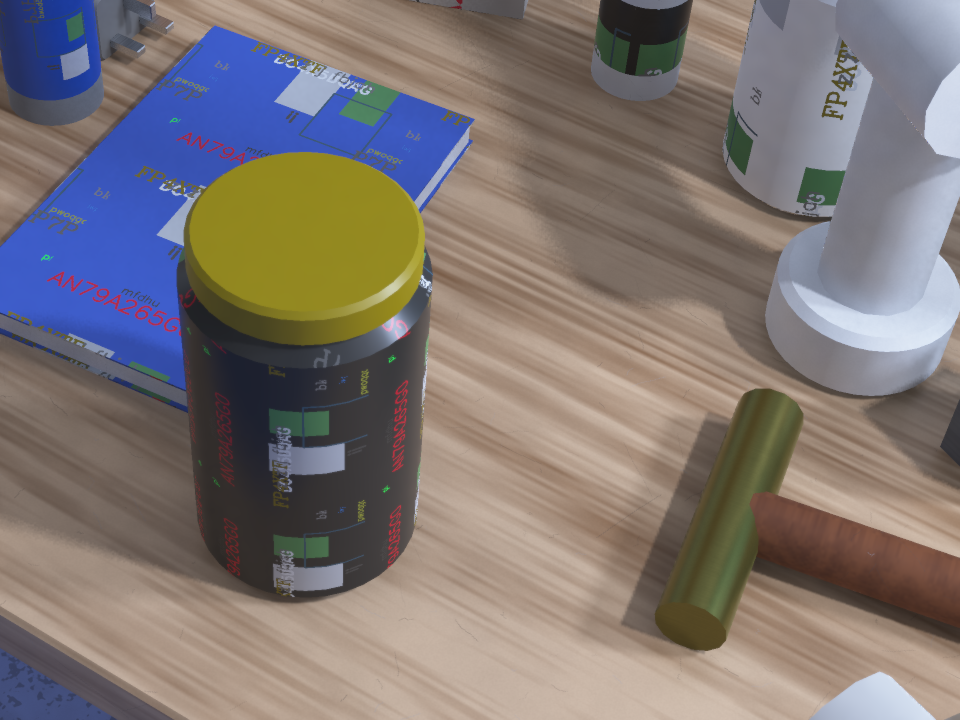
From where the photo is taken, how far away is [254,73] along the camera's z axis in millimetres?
818

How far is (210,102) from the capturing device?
2.633 ft

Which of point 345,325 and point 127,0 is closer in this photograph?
point 345,325

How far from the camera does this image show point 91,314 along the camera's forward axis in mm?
711

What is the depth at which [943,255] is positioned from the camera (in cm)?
78.8

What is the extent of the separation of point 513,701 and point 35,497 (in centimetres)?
19.7

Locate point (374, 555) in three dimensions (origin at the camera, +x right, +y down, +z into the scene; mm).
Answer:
(-38, 70, 634)

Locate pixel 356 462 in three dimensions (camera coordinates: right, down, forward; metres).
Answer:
(-0.041, 0.034, 0.586)

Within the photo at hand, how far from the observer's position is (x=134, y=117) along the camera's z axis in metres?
0.792

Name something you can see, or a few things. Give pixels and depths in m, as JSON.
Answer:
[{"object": "jar", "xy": [305, 369], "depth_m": 0.545}]

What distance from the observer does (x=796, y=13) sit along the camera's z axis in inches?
28.43

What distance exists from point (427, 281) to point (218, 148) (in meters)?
0.244

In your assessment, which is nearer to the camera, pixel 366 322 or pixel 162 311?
pixel 366 322

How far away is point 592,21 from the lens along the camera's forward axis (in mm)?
884

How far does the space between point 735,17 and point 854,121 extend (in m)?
0.165

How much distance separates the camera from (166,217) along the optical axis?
29.57 inches

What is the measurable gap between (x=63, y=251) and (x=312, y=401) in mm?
222
